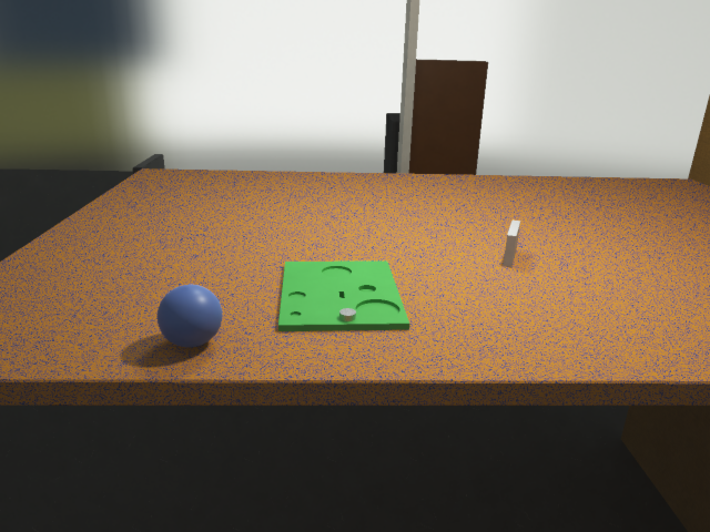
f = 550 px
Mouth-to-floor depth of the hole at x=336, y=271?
0.004 metres
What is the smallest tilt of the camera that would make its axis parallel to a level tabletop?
22 deg
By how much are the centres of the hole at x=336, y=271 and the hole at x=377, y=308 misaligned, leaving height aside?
0.127 metres
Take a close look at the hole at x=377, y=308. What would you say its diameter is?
0.054 metres
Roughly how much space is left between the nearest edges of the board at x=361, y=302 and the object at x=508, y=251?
0.176 metres
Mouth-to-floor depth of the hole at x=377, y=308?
0.005 metres
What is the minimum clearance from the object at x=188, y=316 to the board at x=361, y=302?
0.064 metres
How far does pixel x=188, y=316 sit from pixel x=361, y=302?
0.220 metres
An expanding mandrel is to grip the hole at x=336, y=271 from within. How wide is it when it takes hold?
0.042 metres
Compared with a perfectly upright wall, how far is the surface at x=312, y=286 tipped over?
90 deg
